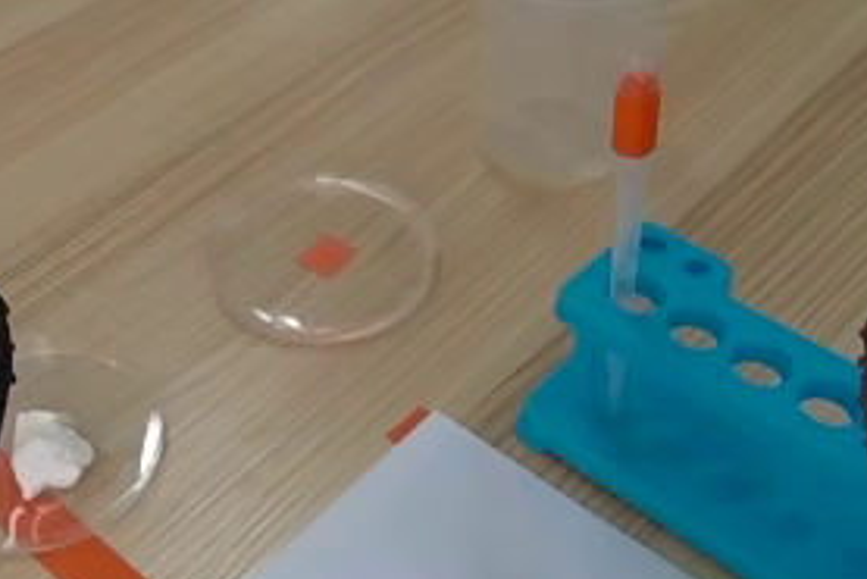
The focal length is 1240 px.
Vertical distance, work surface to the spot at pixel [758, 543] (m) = 0.016
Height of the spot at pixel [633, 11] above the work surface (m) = 0.087
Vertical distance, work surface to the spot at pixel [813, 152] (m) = 0.000
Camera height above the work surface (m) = 0.345
